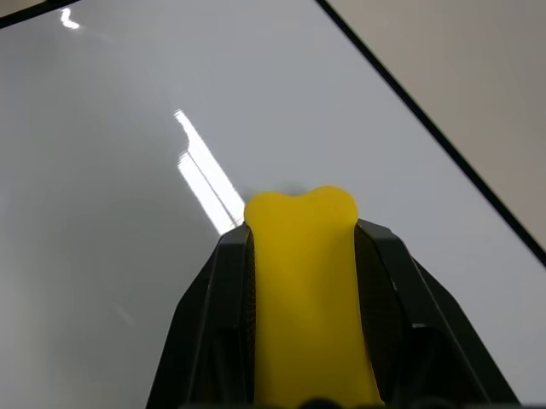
I'm trying to figure out if point (278, 339) or point (270, 150) is closer to the camera. Which?

point (278, 339)

Distance of the eraser at (303, 282) from the lens? (Unit: cm) Just the number.

8.5

Which of the two, point (243, 279) or point (236, 137), is further from the camera?

point (236, 137)

Say how far the eraser at (303, 282) is from point (278, 244). (Unit: cm) Just the number.

1.2

distance from point (394, 371) to point (270, 150)? (Unit: cm) Just the number.

8.7

If you measured straight from point (278, 339) to point (236, 137) with a ruler, what would you get? (Unit: cm) Just the number.

7.9

how far away is point (403, 107) from point (243, 279)
(Unit: cm) Just the number.

10.7

Report the depth value at point (278, 244). (Unit: cm) Just the number.

8.9

